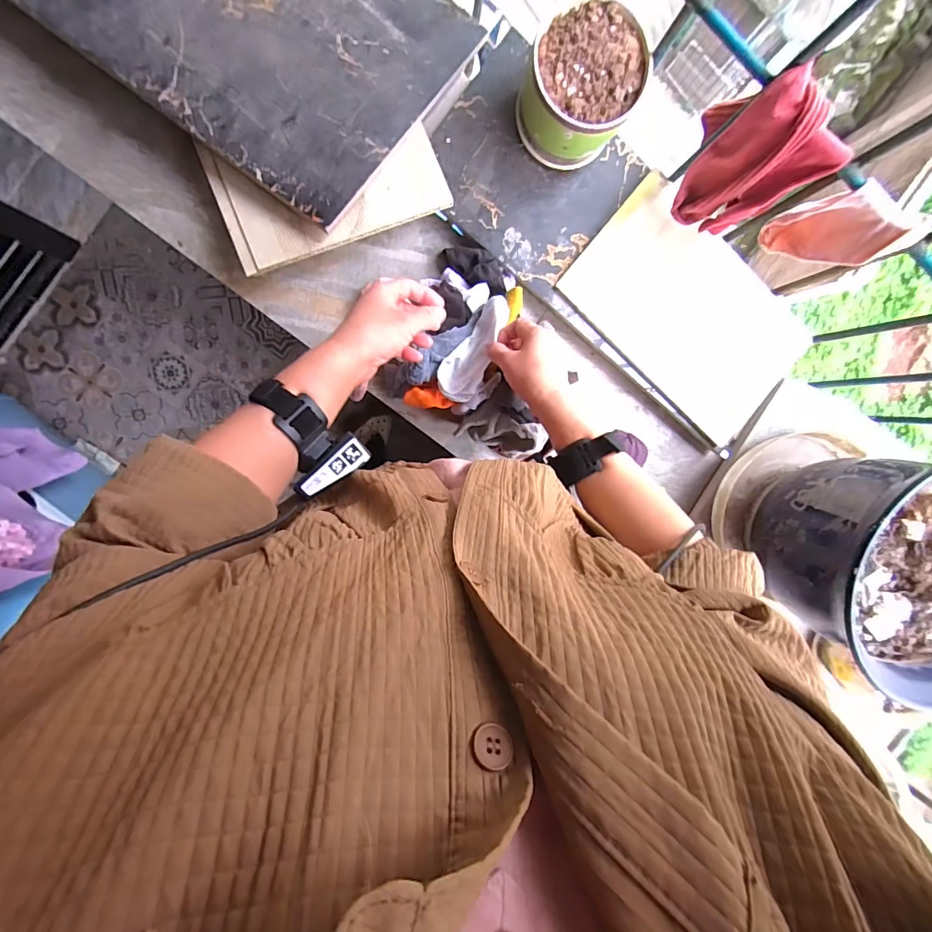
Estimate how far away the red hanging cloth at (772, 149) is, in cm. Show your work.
Endpoints: (672, 202), (830, 118)
True span ≈ 19.5 cm
Apparent span = √((830 − 672)² + (202 − 118)²) = 179 px
Focal length ≈ 430 px
Depth = focal length × true span / apparent span = 430 × 19.5 / 179 = 46.8 cm
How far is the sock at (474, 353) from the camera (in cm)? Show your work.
Endpoints: (506, 300), (444, 396)
True span ≈ 14.0 cm
Apparent span = √((506 − 444)² + (396 − 300)²) = 114 px
Depth = focal length × true span / apparent span = 430 × 14.0 / 114 = 52.8 cm
